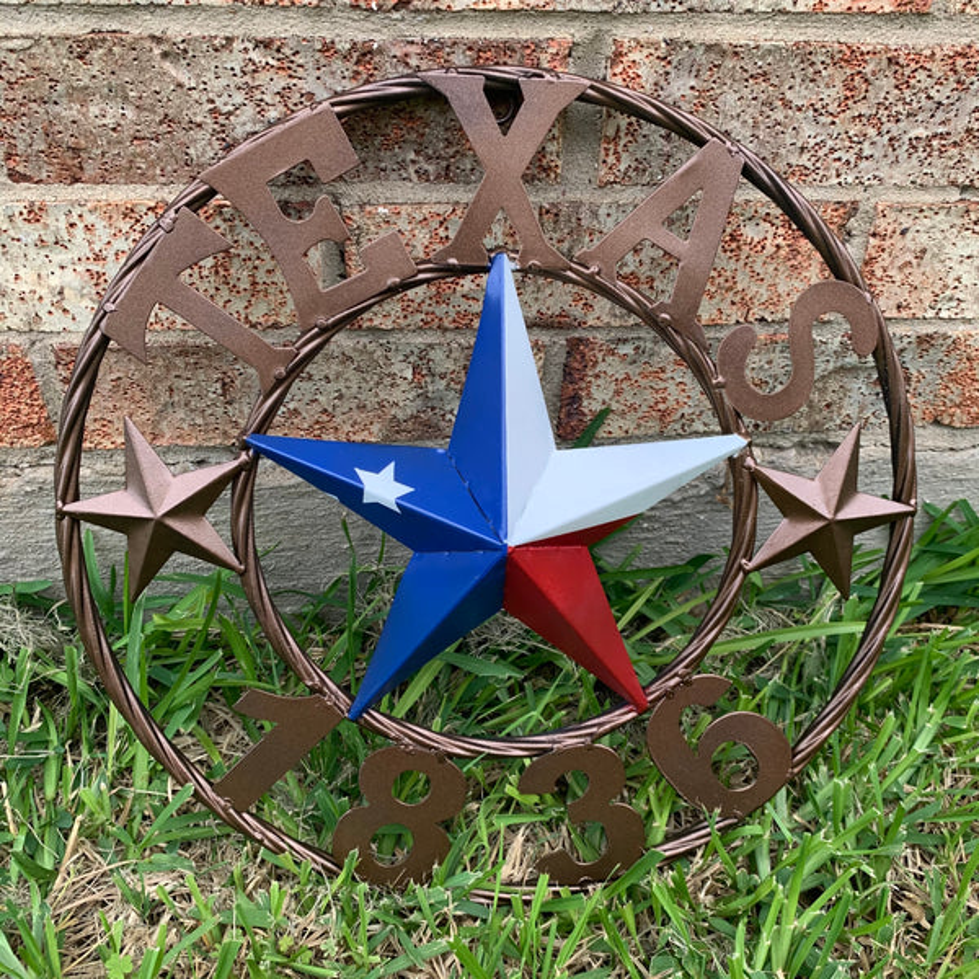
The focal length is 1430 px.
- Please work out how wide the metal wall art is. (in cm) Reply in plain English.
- The metal wall art has a width of 40.2 cm.
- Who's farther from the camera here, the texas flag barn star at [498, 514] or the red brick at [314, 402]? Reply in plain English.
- In terms of distance to the camera, between the texas flag barn star at [498, 514] and the red brick at [314, 402] the larger belongs to the red brick.
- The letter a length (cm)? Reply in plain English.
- Based on the photo, the length of the letter a is estimated at 8.3 cm.
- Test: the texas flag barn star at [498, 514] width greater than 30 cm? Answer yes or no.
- No
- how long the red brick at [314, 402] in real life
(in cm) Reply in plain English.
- The actual length of the red brick at [314, 402] is close to 25.2 cm.
